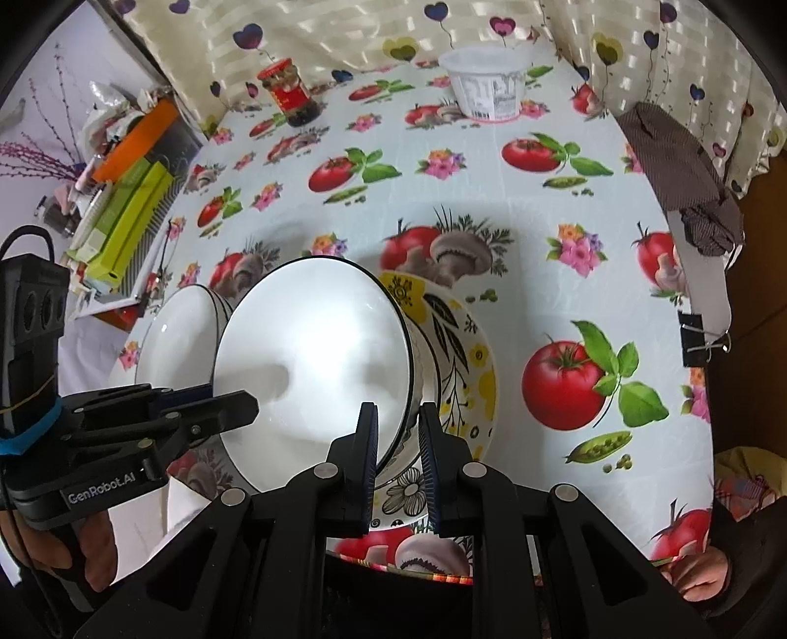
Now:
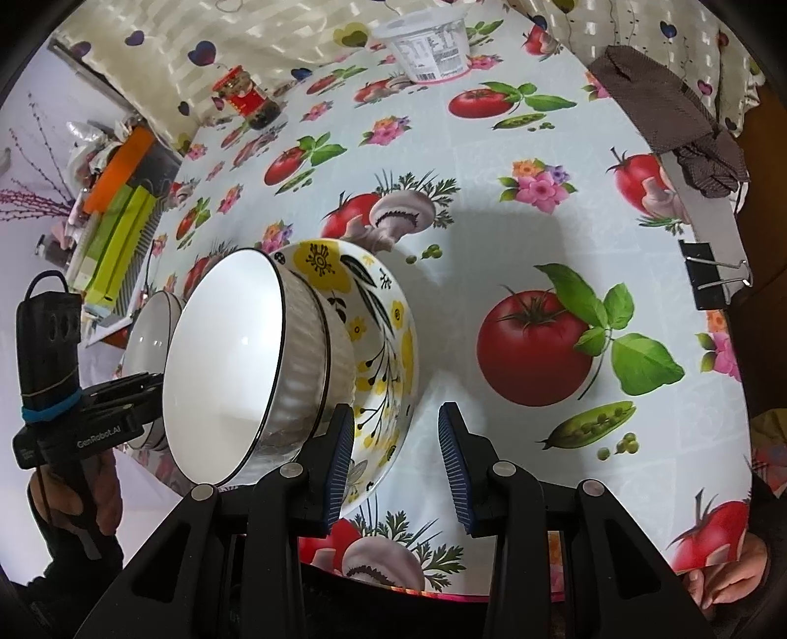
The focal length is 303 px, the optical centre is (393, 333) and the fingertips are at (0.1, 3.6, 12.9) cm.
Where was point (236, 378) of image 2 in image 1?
[306, 400]
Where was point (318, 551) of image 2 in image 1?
[371, 548]
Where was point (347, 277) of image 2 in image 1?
[424, 312]
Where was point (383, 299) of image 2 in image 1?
[464, 339]
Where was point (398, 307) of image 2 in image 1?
[481, 350]
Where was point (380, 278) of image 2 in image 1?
[465, 322]
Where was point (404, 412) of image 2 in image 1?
[486, 433]
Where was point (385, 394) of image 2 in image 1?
[450, 414]
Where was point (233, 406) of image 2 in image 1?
[304, 429]
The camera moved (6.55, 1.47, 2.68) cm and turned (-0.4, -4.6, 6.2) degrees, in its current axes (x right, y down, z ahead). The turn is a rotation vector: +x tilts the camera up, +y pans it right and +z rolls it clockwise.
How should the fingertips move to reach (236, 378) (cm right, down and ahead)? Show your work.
Same point in image 1: (306, 400)
Lens distortion: too large to triangulate
Depth ≈ 15.9 cm
Right of the camera ≈ -9.2 cm
Down from the camera ≈ 2.6 cm
Offset = (right, down, depth) - fingertips = (-9.2, 2.6, 15.9) - (0.1, 3.6, 12.9) = (-9.3, -1.0, 3.0) cm
Between the fingers? no
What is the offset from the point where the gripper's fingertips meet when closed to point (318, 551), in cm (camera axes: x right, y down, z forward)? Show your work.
Same point in image 1: (371, 548)
Lens distortion: too large to triangulate
Depth ≈ 16.0 cm
Right of the camera ≈ -5.0 cm
Down from the camera ≈ 14.6 cm
Offset = (right, down, depth) - fingertips = (-5.0, 14.6, 16.0) - (0.1, 3.6, 12.9) = (-5.1, 11.0, 3.1) cm
Between the fingers? no
